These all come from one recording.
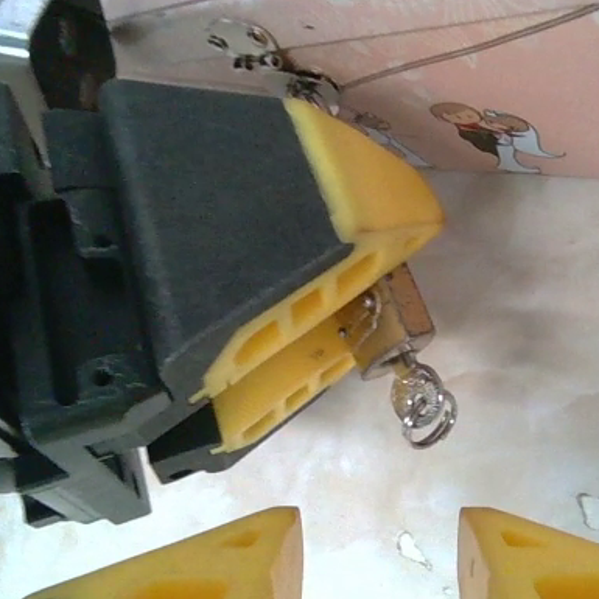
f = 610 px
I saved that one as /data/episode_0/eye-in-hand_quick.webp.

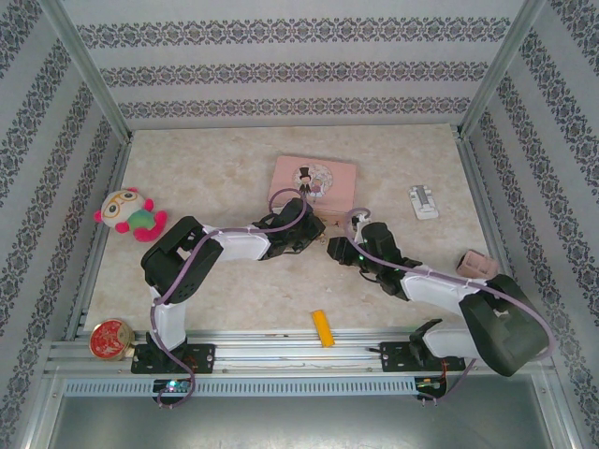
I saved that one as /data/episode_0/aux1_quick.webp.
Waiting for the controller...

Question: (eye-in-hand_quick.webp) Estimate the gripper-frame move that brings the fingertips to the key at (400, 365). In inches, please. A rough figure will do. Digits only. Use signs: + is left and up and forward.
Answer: [0, 0, 2]

